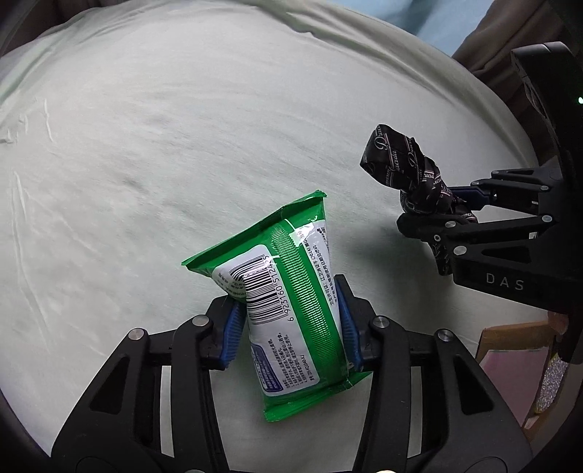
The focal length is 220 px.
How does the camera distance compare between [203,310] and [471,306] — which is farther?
[471,306]

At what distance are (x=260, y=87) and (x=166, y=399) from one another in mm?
264

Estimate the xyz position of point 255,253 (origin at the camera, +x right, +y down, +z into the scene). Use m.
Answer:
(-0.014, 0.011, 0.090)

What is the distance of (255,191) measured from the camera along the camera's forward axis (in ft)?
0.497

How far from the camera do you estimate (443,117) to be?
23.1 cm

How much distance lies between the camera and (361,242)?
0.157 metres

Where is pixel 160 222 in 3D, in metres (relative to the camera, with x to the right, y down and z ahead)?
(-0.087, -0.003, 0.132)

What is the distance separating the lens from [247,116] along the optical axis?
169mm

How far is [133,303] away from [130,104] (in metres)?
0.184

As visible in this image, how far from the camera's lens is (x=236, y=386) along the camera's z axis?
0.112 metres

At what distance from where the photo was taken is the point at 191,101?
0.165 meters

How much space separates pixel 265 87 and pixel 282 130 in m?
0.059

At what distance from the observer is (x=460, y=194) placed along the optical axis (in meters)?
0.136

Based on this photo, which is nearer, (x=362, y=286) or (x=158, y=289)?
(x=158, y=289)

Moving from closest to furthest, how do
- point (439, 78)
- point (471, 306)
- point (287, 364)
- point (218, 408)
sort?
1. point (287, 364)
2. point (218, 408)
3. point (471, 306)
4. point (439, 78)

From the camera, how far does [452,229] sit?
11.0cm

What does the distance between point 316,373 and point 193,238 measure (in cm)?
10.6

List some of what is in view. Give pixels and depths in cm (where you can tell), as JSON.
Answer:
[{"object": "pale green bedsheet", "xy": [182, 146], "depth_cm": 15.1}, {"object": "cardboard box", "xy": [510, 349]}]
